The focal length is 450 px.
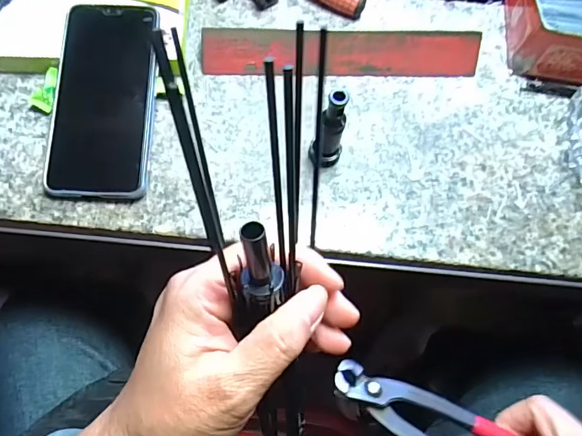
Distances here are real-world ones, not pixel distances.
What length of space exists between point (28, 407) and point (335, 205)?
0.32m

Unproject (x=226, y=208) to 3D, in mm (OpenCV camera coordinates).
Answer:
(-48, -7, 327)

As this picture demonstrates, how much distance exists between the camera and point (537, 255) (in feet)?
1.11

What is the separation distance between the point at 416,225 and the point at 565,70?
19.6 cm

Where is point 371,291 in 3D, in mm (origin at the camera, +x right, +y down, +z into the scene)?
(148, 137, 850)

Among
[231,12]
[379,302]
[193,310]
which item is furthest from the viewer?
[379,302]

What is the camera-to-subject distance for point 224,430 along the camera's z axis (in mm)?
176

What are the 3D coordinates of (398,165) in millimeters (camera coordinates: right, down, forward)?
(83, -41, 357)

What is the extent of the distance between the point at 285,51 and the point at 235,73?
0.149ft

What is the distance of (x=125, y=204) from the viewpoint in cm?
32.0

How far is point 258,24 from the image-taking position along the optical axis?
40.5 centimetres

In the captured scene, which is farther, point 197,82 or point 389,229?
point 197,82

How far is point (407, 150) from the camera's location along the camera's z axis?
1.192 ft

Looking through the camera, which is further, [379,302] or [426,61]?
[379,302]

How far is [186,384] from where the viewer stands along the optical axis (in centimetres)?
17.5

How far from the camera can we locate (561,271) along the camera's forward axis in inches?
13.22

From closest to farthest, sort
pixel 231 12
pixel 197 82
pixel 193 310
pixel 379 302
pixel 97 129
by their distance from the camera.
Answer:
pixel 193 310
pixel 97 129
pixel 197 82
pixel 231 12
pixel 379 302

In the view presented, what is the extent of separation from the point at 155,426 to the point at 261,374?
48 mm

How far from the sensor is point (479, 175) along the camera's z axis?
36.1 cm

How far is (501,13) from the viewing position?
1.414 ft

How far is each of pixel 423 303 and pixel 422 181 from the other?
52.3 centimetres

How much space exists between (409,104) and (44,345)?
393 millimetres

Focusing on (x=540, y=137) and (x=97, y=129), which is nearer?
(x=97, y=129)
